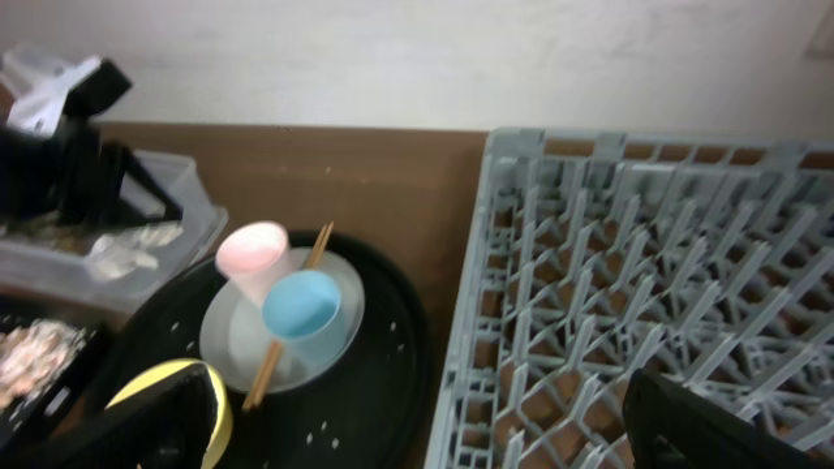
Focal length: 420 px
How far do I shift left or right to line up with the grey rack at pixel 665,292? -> 10.5 inches right.
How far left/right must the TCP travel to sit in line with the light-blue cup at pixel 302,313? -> 4.6 inches left.
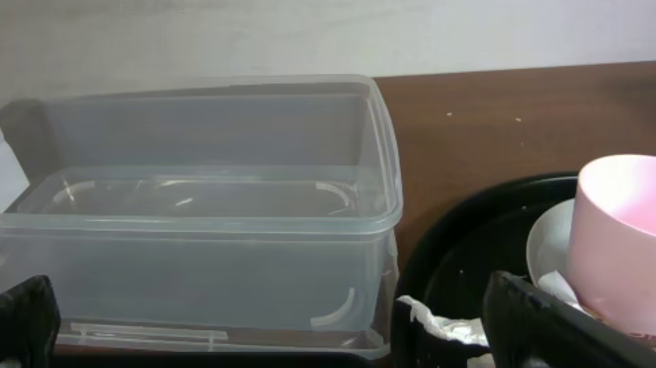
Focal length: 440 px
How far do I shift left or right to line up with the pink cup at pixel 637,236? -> 7.1 inches right.
